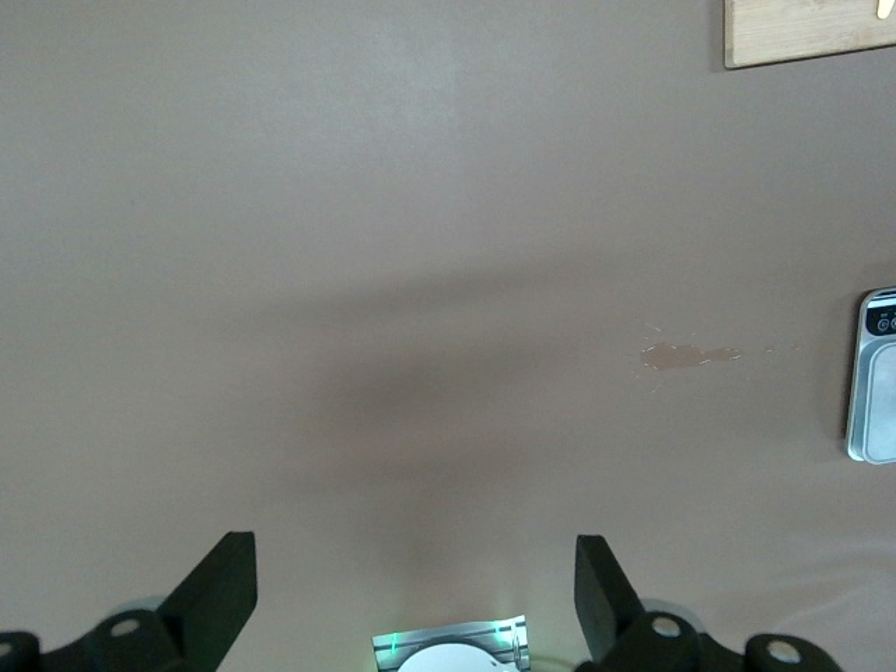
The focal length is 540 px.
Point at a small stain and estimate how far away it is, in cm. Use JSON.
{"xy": [664, 356], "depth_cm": 58.7}
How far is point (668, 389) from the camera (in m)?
0.600
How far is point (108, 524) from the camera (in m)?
0.609
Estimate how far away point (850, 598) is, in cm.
70.7
